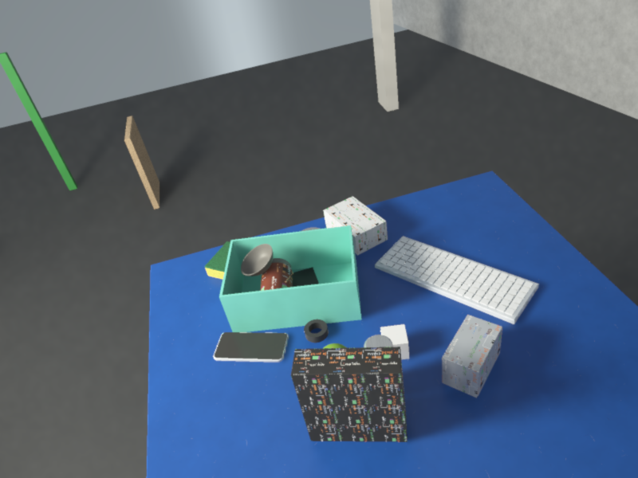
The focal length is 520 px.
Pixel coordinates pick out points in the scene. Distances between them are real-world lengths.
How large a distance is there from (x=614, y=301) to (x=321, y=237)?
0.662 meters

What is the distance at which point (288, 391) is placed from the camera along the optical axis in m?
1.051

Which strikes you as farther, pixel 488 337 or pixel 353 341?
pixel 353 341

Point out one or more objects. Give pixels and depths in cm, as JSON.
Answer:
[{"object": "box", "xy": [471, 355], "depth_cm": 95.6}, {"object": "bowl", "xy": [257, 260], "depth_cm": 125.2}]

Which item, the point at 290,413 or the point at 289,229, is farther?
the point at 289,229

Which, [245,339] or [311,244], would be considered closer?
[245,339]

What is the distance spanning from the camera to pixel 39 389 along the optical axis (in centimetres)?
235.9

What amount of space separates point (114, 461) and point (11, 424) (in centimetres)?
57.8

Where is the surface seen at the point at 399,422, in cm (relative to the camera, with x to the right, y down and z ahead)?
(13.8, 31.8, 89.1)

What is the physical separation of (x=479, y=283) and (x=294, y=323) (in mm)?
433

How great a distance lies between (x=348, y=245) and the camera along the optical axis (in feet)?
4.228

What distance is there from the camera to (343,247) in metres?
1.292

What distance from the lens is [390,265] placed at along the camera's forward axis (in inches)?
50.12

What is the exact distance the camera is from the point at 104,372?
2381mm

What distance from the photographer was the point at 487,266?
1223 mm

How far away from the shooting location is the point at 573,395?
0.950 metres

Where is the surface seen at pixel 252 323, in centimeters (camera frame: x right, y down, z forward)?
(-15.2, 19.2, 117.8)

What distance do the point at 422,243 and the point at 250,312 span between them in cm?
47.6
